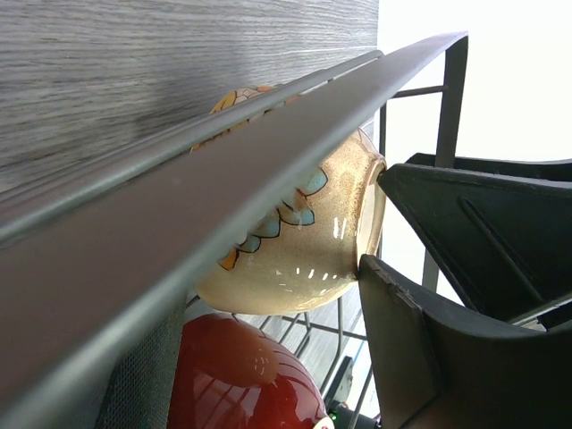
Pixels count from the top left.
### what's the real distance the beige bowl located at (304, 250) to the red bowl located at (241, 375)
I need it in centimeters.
Just about 5.9 centimeters.

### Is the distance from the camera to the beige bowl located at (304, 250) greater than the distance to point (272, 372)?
No.

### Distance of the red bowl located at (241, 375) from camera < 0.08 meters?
No.

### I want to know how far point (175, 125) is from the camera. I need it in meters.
It's 0.165 meters away.

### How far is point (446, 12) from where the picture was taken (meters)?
Around 0.465 meters.

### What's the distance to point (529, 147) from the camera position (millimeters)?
484 millimeters, roughly.

